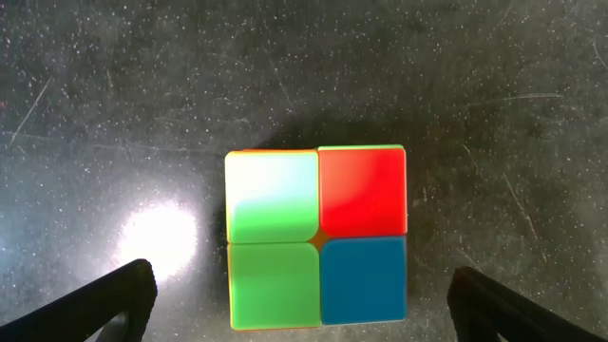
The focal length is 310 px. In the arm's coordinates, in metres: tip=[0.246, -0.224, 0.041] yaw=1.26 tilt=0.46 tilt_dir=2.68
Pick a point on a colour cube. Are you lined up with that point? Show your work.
Colour cube: at (316, 237)
Where the gripper would land: (303, 269)
Offset right in the image ≈ 0.002 m
Offset up in the image ≈ 0.013 m
Image right, in the arm's axes = (cos(yaw), sin(yaw)) = (cos(1.26), sin(1.26)) = (0.306, 0.952)
Image up, in the arm's axes = (-sin(yaw), cos(yaw)) = (-0.952, 0.306)
Move = offset right × image right + offset up × image up = 0.002 × (0.306, 0.952) + 0.013 × (-0.952, 0.306) = (-0.012, 0.006) m
New position = tip + move = (0.246, -0.224) + (-0.012, 0.006) = (0.234, -0.218) m
Distance to move = √((-0.012)² + 0.006²) = 0.013 m
Lined up (within 0.02 m)? 0.013 < 0.02, so yes
